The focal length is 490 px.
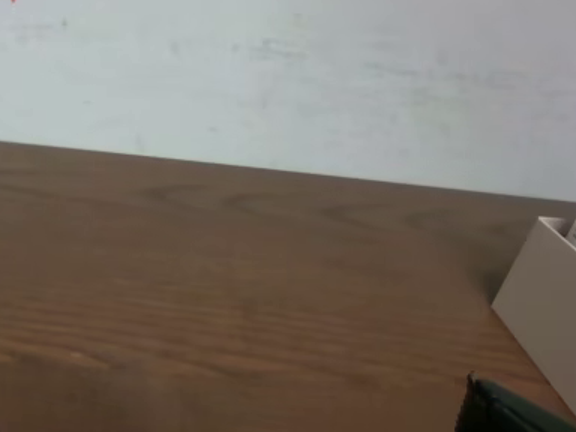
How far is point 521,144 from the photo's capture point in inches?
26.54

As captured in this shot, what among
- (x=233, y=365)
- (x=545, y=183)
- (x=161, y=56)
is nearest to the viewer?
(x=233, y=365)

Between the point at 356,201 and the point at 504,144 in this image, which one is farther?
the point at 504,144

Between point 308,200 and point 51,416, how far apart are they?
38.0 centimetres

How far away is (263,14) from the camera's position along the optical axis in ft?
1.780

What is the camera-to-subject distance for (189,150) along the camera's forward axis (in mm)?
606

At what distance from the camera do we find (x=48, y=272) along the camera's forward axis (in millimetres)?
368

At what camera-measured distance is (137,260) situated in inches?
16.03

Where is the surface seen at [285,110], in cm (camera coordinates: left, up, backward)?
(0.6, 12.7, -60.1)

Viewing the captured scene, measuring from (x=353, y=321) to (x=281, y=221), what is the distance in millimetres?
159

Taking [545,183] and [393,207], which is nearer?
[393,207]

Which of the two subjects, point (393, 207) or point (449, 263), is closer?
point (449, 263)

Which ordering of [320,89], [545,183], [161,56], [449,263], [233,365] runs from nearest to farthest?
[233,365]
[449,263]
[161,56]
[320,89]
[545,183]

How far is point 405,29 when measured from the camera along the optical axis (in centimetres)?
57.7

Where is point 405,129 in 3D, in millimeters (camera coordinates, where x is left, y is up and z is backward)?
(-143, 107, -639)

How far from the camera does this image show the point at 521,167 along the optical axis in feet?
2.268

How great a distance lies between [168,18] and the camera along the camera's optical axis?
528 millimetres

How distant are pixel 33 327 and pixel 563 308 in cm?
37.4

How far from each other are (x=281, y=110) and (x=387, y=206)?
0.171 meters

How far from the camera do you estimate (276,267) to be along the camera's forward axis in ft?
1.449

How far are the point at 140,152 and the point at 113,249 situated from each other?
216 millimetres

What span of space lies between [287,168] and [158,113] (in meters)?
0.177

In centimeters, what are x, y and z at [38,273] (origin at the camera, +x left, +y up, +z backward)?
(20.0, -4.6, -36.3)
